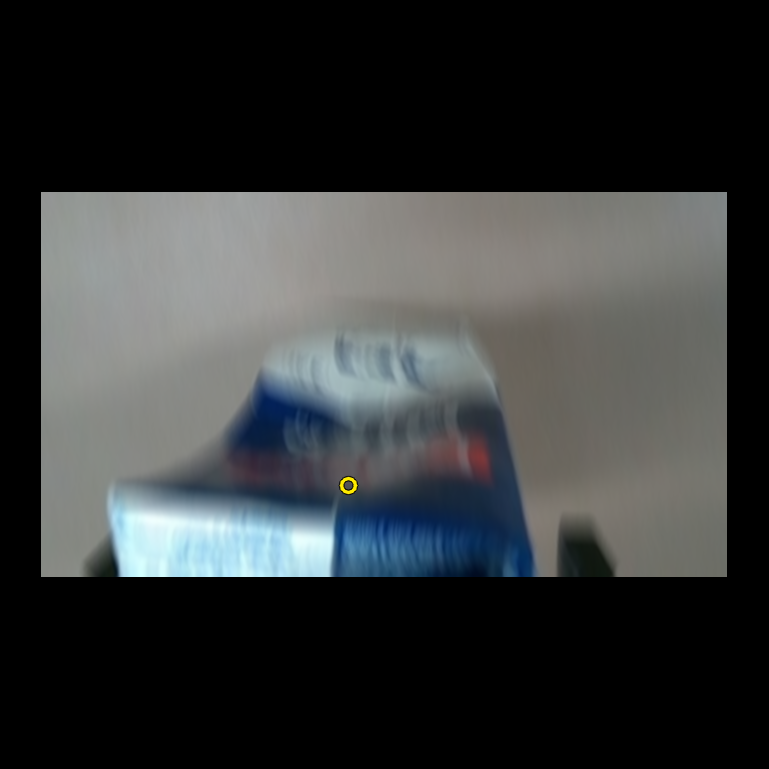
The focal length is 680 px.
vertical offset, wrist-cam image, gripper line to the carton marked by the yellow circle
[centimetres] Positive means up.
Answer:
+3.4
